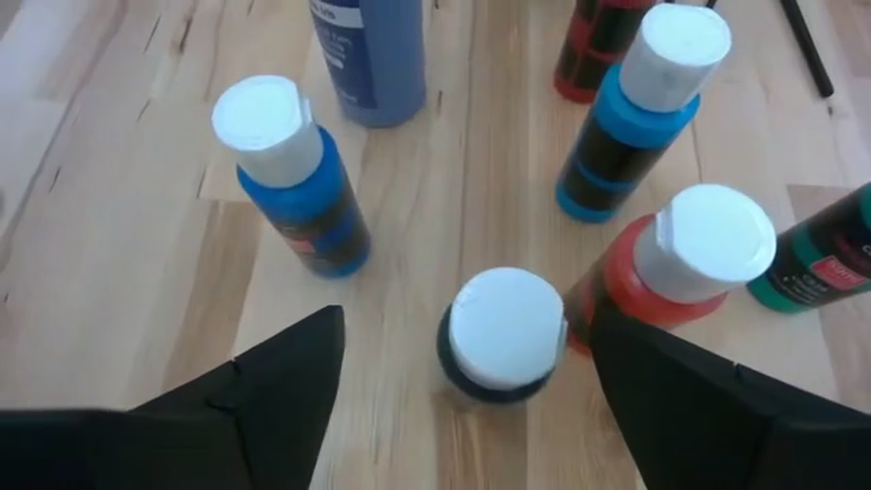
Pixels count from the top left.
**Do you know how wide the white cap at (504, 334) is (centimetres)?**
Approx. 2.6 centimetres

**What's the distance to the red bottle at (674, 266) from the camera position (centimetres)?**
Approx. 11.0 centimetres

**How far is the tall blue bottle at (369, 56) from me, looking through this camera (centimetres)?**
Approx. 19.1 centimetres

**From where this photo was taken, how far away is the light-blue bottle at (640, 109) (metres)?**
Approx. 0.147 metres

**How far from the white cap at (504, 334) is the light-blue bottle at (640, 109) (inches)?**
Approx. 3.8 inches

